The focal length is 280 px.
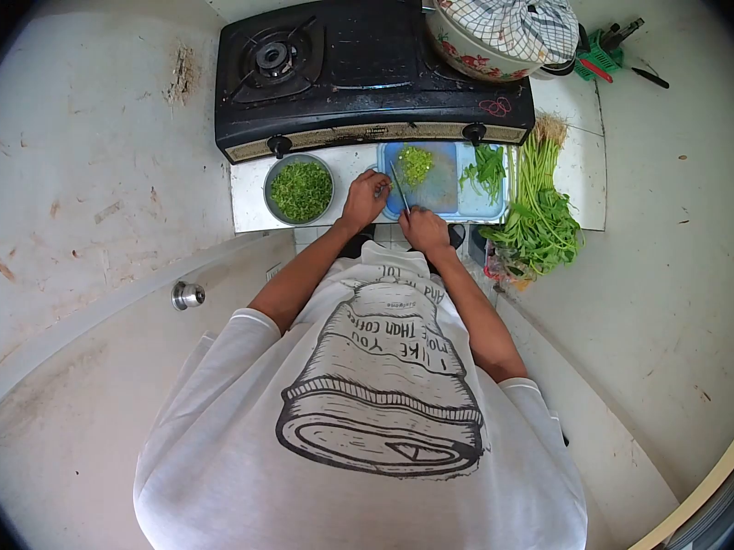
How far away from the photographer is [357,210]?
1.787 ft

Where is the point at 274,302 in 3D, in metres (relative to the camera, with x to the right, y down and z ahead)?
(-0.130, 0.039, 0.384)

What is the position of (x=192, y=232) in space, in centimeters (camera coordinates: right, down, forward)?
(-36.0, -9.0, 49.7)

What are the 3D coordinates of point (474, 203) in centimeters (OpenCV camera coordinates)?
(26.2, -17.7, 64.2)

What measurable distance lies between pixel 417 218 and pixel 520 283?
0.92 meters

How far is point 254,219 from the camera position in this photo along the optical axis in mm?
673

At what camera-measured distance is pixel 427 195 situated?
62.0cm

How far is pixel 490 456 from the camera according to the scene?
0.19 metres

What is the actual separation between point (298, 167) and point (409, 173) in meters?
0.25

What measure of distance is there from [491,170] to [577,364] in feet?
2.31

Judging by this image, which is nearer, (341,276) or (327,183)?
(341,276)

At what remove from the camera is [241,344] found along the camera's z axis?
0.29 metres

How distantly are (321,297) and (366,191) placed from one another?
244 millimetres

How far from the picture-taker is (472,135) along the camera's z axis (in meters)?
0.54

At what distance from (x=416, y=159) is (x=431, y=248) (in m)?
0.21

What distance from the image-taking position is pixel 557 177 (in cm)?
61.9

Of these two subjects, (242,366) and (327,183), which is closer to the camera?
(242,366)

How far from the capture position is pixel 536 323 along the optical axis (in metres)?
1.05

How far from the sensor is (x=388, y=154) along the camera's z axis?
59.7 centimetres

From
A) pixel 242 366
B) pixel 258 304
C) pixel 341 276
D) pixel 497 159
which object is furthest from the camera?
pixel 497 159

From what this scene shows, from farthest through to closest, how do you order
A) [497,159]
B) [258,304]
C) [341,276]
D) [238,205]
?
[238,205] > [497,159] > [341,276] > [258,304]

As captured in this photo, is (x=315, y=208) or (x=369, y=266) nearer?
(x=369, y=266)

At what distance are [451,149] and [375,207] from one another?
236 millimetres
